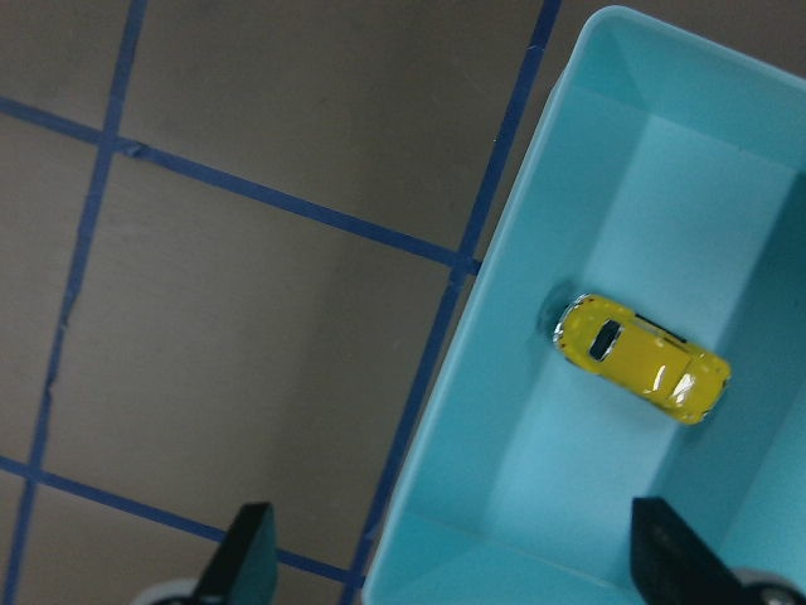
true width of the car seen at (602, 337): 4 cm
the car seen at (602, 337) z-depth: 35 cm
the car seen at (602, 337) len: 11 cm
